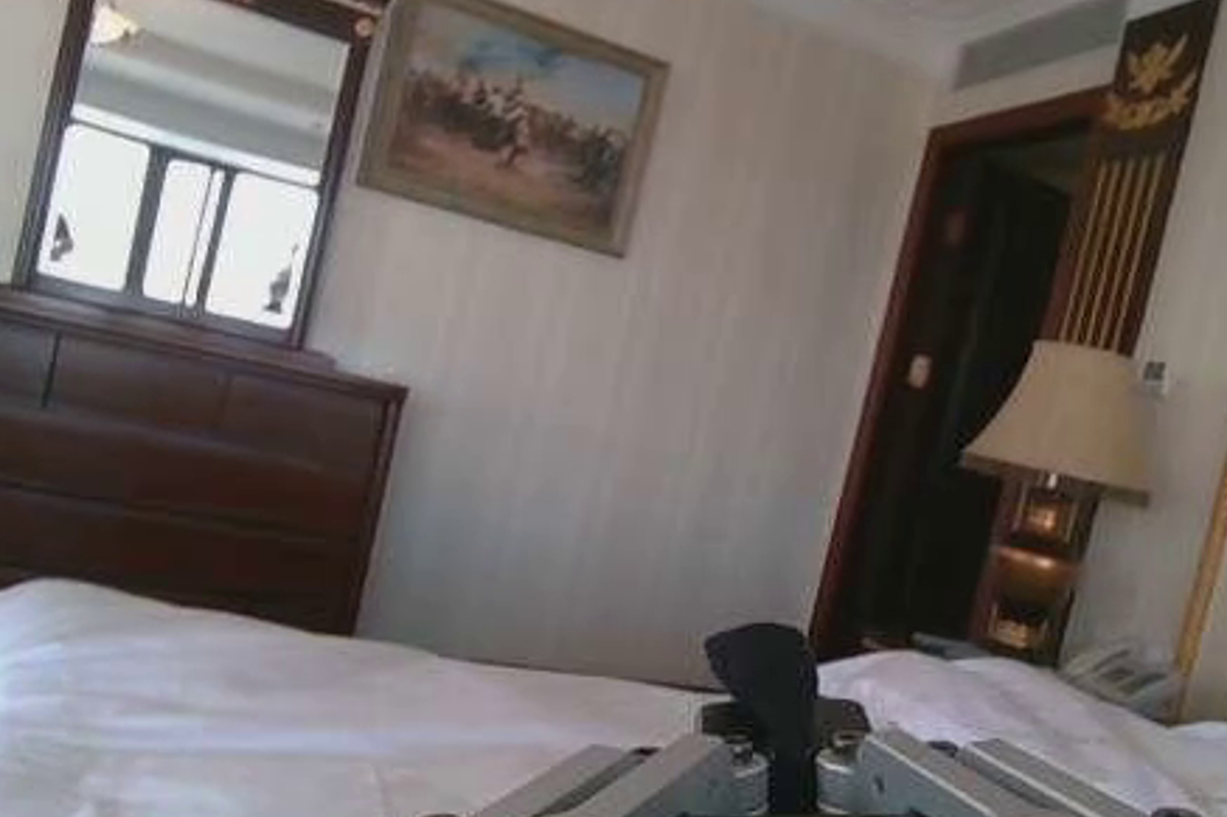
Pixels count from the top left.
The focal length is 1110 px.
Give your best guess for how wide the gilt-framed painting near (512, 116) is. Give it in meters.
Answer:
0.79m, roughly.
